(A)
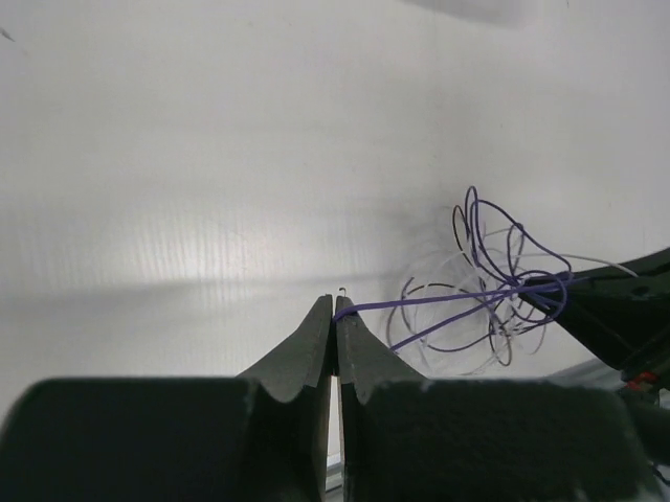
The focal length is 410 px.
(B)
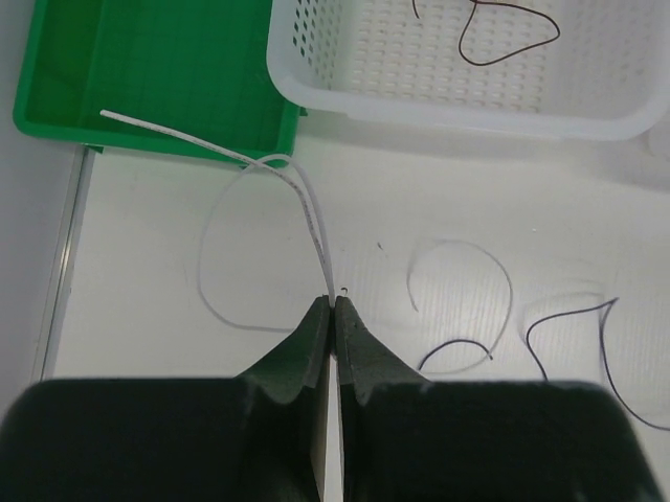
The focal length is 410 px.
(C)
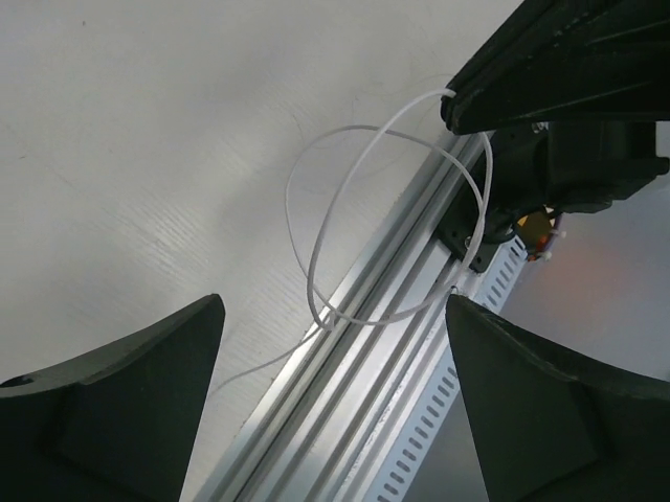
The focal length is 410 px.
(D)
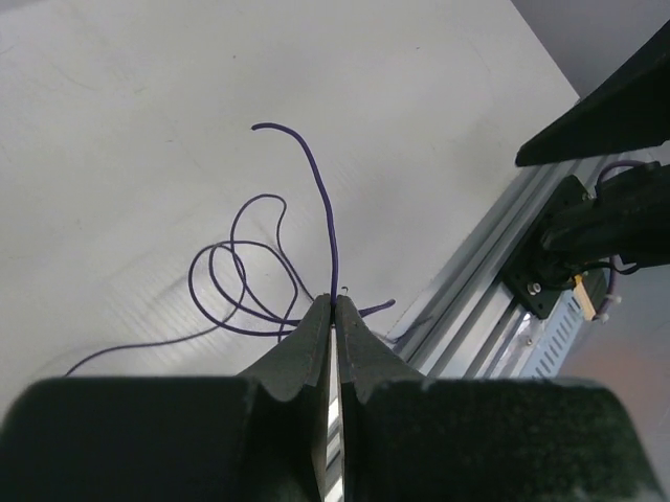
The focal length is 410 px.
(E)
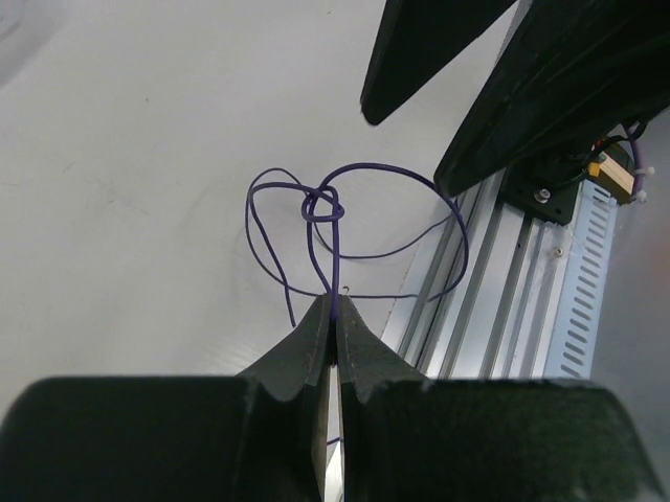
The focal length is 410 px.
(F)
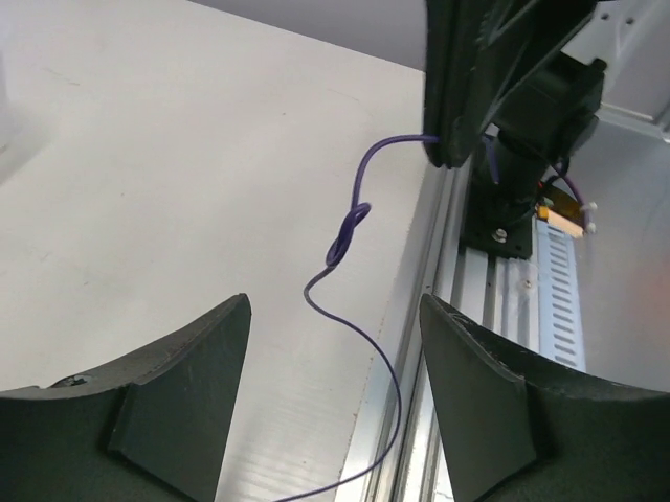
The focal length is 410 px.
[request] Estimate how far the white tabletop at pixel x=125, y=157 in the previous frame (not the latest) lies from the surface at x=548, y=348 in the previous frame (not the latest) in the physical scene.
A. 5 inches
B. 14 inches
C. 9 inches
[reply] B.
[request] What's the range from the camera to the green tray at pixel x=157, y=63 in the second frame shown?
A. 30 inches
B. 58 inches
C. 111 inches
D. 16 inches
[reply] D.
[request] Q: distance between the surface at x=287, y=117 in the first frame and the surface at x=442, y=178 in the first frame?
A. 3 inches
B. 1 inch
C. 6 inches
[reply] C.
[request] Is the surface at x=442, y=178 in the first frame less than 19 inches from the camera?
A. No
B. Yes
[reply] B.
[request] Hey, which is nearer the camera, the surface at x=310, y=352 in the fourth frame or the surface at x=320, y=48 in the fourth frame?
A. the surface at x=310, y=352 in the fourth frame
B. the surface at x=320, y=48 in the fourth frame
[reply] A.
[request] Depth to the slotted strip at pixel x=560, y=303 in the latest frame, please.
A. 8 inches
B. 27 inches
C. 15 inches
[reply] C.
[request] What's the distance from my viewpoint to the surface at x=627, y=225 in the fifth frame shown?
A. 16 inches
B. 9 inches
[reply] A.
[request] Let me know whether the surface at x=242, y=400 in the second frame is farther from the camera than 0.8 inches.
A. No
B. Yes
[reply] B.
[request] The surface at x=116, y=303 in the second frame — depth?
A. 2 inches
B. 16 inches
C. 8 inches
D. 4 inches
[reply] B.
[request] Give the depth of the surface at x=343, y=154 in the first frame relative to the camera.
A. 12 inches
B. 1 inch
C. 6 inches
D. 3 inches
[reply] A.
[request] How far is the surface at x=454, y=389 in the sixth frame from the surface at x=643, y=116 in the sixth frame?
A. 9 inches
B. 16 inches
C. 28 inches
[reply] C.
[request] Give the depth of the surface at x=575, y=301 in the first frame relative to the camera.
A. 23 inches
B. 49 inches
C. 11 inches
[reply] C.
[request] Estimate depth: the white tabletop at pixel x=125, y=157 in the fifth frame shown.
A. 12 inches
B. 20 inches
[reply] A.
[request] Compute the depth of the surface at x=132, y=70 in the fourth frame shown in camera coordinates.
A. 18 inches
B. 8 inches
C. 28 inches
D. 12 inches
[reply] D.
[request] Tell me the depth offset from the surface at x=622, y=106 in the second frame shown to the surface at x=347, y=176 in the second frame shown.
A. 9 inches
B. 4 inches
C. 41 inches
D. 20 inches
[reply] B.
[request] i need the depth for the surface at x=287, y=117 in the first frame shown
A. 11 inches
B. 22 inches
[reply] A.
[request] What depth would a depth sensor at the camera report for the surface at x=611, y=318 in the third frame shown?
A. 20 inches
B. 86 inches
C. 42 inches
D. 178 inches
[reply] A.
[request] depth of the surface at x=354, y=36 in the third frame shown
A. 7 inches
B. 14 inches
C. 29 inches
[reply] B.
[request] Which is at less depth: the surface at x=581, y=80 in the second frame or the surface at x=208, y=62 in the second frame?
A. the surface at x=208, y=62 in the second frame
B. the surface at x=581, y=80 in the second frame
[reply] B.
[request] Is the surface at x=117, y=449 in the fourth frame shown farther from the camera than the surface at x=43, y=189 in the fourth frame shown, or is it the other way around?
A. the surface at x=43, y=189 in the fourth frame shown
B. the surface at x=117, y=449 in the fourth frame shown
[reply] A.
